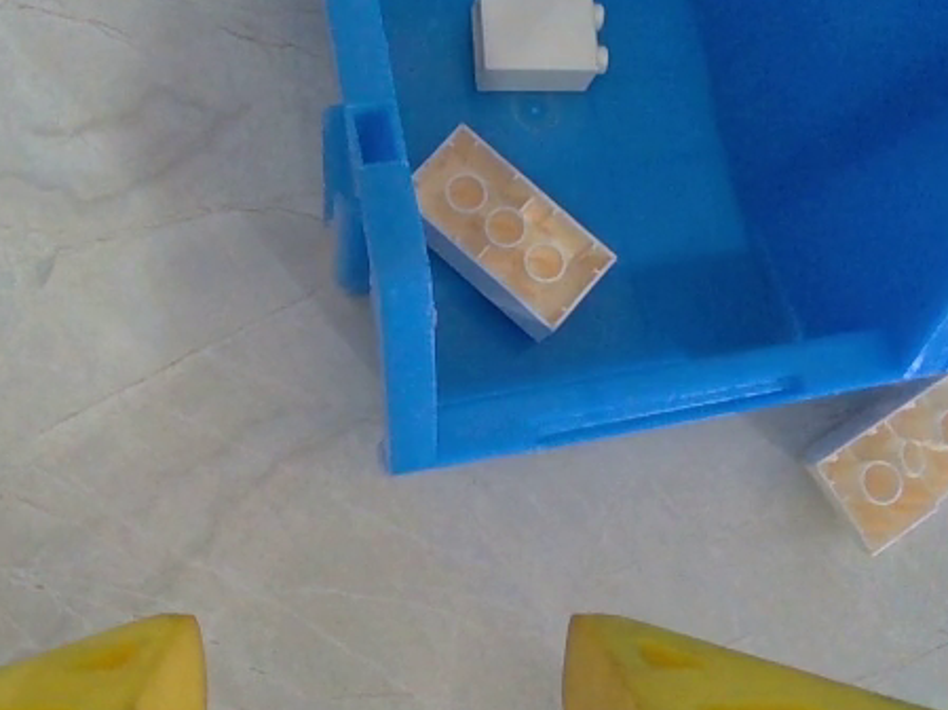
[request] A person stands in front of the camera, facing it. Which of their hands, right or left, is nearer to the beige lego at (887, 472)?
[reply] left
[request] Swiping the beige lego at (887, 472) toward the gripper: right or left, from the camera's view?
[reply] left
